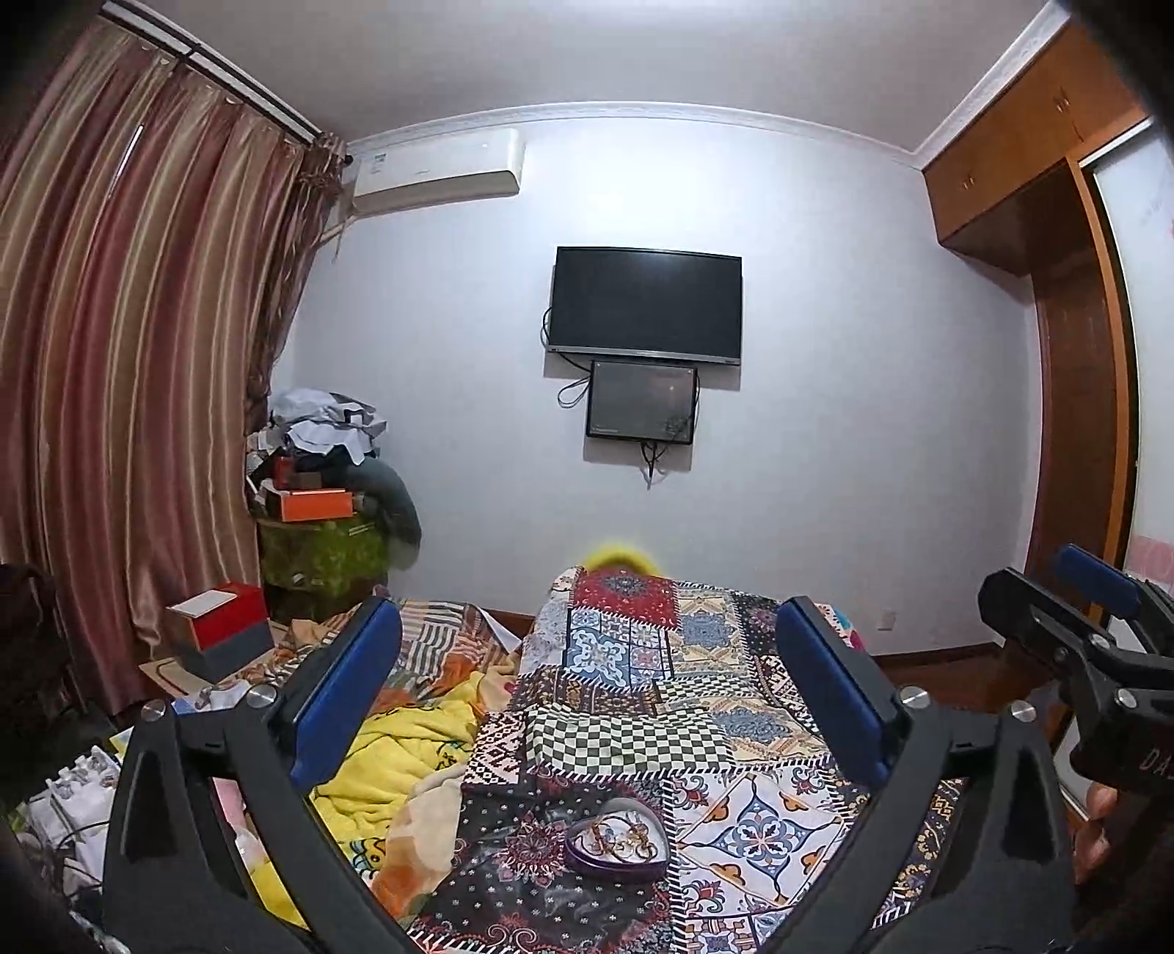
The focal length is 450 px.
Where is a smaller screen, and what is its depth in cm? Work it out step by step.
Position in the image: (643, 401)
Edge pixels: (586, 401), (696, 409)
Size in pixels = √((696 − 586)² + (409 − 401)²) = 110 px
Real size ≈ 40.8 cm
Distance = focal length × real size ÷ size in pixels = 450 × 40.8 ÷ 110 = 166.9 cm
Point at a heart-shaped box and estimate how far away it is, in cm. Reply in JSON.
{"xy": [618, 845], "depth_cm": 31.7}
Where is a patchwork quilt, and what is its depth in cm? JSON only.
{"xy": [661, 698], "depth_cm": 69.6}
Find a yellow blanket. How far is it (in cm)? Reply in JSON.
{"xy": [412, 742], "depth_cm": 51.5}
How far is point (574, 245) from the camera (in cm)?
163.0
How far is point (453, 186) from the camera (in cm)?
166.4
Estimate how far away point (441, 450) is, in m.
1.808
